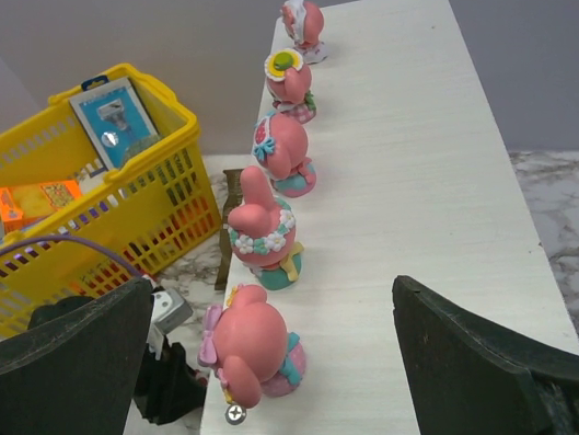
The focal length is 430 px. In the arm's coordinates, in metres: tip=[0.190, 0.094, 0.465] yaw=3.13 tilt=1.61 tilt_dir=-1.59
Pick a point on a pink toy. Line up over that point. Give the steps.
Pink toy: at (256, 359)
Spot straight below the gripper: (322, 400)
Error right in the picture: about -0.022 m
Error up in the picture: about 0.004 m
Picture right, in the arm's axes = (cos(yaw), sin(yaw)) = (cos(3.13), sin(3.13)) = (-1.000, 0.012)
Picture up, in the arm's axes = (-sin(yaw), cos(yaw)) = (-0.012, -1.000)
Move = error right * picture right + error up * picture up = -0.022 * (-1.000, 0.012) + 0.004 * (-0.012, -1.000) = (0.022, -0.004) m
Goal = tip + move = (0.190, 0.094) + (0.022, -0.004) = (0.212, 0.090) m
Distance to move = sqrt(0.022^2 + (-0.004)^2) = 0.022 m
Lined up already (within 0.02 m)? 0.022 >= 0.02, so no
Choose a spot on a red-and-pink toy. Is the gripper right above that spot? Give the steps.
Red-and-pink toy: at (302, 18)
Spot straight below the gripper: (322, 400)
Error right in the picture: about 0.015 m (measured in the arm's xy plane; from this camera angle, the point appears left of the landing spot)
Error up in the picture: about 0.337 m
Picture right, in the arm's axes = (cos(yaw), sin(yaw)) = (cos(3.13), sin(3.13)) = (-1.000, 0.012)
Picture up, in the arm's axes = (-sin(yaw), cos(yaw)) = (-0.012, -1.000)
Move = error right * picture right + error up * picture up = 0.015 * (-1.000, 0.012) + 0.337 * (-0.012, -1.000) = (-0.019, -0.337) m
Goal = tip + move = (0.190, 0.094) + (-0.019, -0.337) = (0.171, -0.243) m
Distance to move = sqrt((-0.019)^2 + (-0.337)^2) = 0.338 m
Lined up (within 0.02 m)? 0.338 >= 0.02, so no
